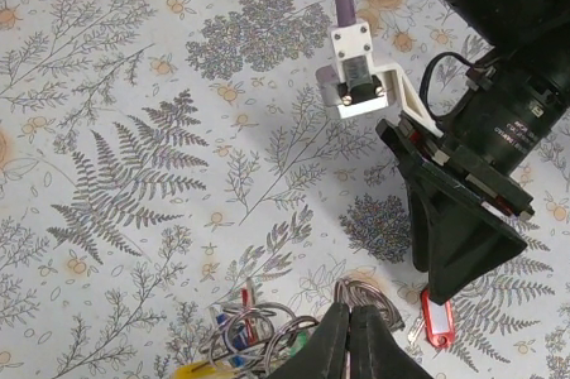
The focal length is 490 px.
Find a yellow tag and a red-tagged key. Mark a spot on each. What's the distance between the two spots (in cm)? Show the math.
Yellow tag: pixel (195, 373), depth ≈ 35.7 cm
Red-tagged key: pixel (439, 325), depth ≈ 38.8 cm
Gap across the image ≈ 18.5 cm
Depth gap = 38.8 - 35.7 = 3.1 cm
Straight-line distance = sqrt(gap across the image^2 + depth gap^2) = sqrt(18.5^2 + 3.1^2) = 18.8 cm
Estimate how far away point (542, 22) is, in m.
0.255
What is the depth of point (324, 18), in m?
0.444
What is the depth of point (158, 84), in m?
0.407
